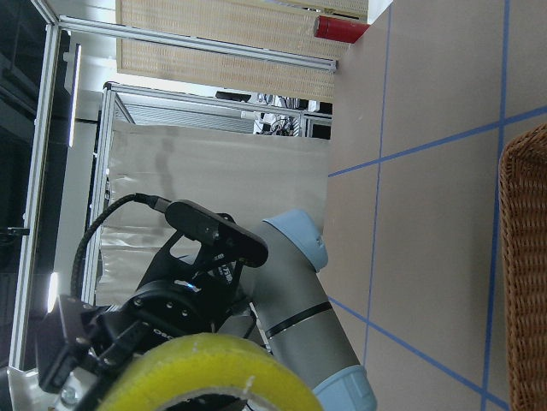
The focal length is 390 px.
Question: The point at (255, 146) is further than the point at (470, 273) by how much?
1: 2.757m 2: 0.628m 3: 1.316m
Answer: 3

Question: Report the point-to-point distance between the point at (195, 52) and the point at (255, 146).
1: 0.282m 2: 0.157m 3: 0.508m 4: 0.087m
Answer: 3

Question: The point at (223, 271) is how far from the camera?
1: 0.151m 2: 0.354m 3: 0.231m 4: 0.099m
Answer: 2

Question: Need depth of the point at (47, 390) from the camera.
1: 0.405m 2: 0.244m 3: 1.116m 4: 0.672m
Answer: 2

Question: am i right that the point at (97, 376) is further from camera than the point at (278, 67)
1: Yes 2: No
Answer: 2

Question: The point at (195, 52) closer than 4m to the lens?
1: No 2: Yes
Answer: 2

